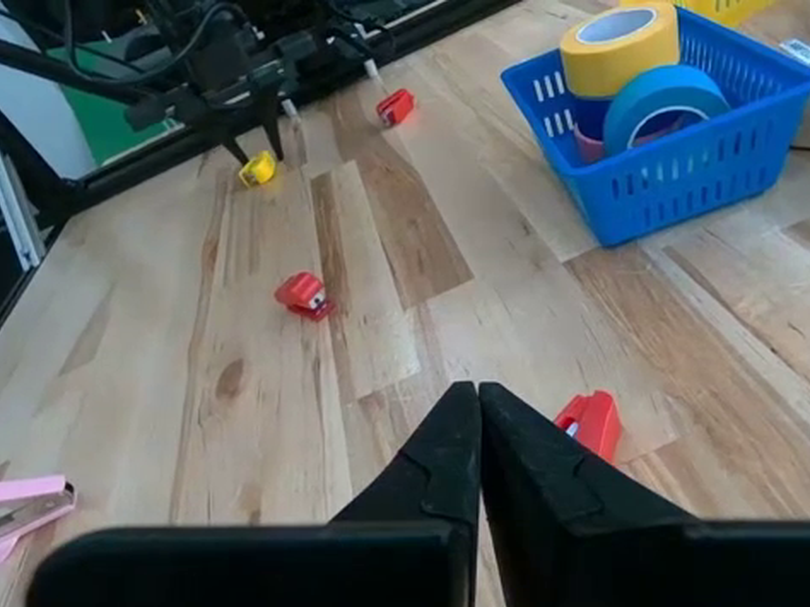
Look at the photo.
is the yellow tape roll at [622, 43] to the right of the robot's gripper? True or false?
True.
Is the blue basket at [715, 163] located left or right of the gripper in the camera view?
Right.
Is the yellow tape roll down or up from the blue basket at [715, 163] as it appears in the image?
Up.
